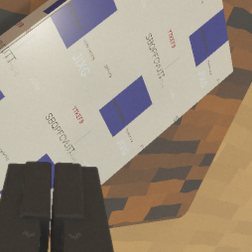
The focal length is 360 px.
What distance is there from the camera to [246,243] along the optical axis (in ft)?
1.742

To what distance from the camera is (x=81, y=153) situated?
0.759 ft

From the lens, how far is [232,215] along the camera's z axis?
0.461m

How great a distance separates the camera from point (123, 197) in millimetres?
308

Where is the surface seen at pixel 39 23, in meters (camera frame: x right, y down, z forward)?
(-0.042, -0.050, 0.170)

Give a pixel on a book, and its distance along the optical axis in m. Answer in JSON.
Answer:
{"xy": [93, 61], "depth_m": 0.202}

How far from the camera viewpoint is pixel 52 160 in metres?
0.218

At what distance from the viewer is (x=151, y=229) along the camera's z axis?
14.24 inches

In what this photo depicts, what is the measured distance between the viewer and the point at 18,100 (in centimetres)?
18.2

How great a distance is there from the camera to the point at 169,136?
30.7cm

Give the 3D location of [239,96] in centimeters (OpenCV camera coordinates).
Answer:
(9.7, -2.7, 34.4)
